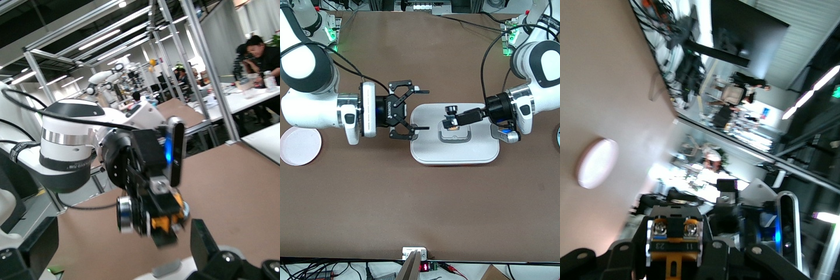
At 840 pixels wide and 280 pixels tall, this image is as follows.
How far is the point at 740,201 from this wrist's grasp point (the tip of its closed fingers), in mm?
190

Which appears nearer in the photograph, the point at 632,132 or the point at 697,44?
the point at 632,132

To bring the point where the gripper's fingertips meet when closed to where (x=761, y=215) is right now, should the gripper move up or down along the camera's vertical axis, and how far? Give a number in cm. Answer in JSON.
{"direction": "down", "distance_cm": 3.2}

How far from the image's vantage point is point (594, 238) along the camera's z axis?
1.064 metres

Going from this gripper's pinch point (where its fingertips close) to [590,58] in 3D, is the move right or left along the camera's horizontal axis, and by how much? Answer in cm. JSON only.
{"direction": "left", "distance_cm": 26.0}

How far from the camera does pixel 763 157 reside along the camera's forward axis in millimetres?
1322

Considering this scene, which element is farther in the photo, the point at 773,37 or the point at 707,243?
the point at 773,37

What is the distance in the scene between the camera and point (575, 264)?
9.9cm

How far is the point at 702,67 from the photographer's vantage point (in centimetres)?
127.5

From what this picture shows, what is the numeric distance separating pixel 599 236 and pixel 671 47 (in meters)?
0.968

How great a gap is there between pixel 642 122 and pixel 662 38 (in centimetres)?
38.0

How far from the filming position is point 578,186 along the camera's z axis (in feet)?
2.440

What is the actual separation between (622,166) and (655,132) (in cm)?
31.7

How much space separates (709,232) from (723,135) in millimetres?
1230

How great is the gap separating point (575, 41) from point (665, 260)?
0.546 m

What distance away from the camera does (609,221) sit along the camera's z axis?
1158 millimetres

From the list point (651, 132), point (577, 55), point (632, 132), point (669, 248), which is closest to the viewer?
point (669, 248)

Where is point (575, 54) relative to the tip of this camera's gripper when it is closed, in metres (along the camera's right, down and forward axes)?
(-0.270, -0.263, 0.347)

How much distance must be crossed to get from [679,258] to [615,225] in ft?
4.392

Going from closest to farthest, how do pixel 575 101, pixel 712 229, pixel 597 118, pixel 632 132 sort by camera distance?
pixel 712 229 < pixel 575 101 < pixel 597 118 < pixel 632 132

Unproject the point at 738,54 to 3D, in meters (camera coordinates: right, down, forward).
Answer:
(0.188, -0.417, 1.114)

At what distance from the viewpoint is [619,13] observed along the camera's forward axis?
0.589m

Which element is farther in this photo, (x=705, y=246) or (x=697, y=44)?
(x=697, y=44)

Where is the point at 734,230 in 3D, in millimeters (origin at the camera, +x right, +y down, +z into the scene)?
(41, 107, 267)

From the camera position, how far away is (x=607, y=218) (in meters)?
1.099

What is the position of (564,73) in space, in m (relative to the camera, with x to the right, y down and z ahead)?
(-0.309, -0.151, 0.499)

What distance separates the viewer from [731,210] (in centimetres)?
27.7
